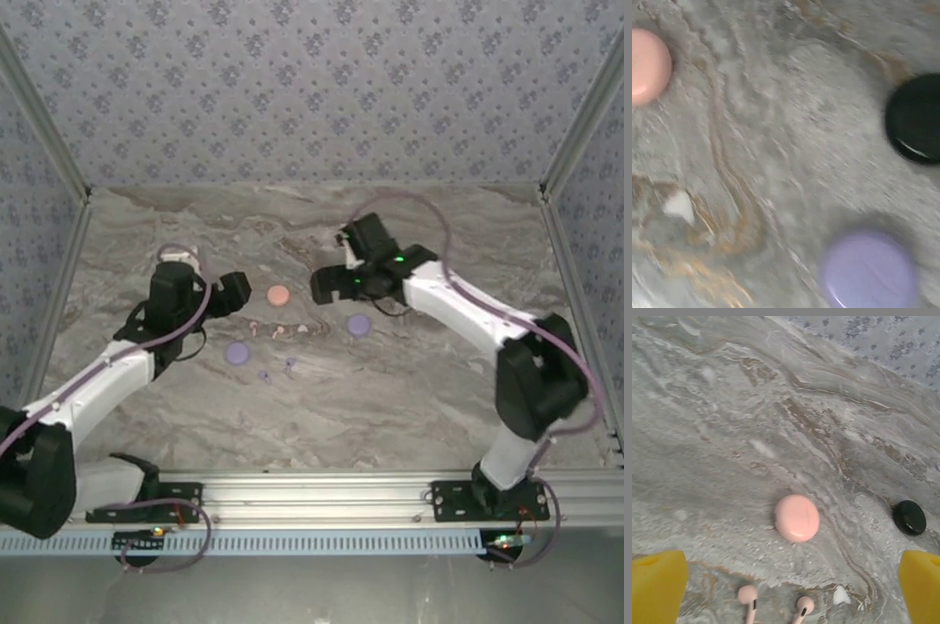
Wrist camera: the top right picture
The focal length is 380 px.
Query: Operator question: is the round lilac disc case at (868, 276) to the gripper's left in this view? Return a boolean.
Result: False
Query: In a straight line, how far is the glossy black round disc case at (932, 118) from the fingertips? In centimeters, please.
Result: I estimate 14 centimeters.
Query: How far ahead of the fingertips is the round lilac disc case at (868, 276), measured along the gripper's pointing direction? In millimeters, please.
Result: Around 70 millimeters forward.
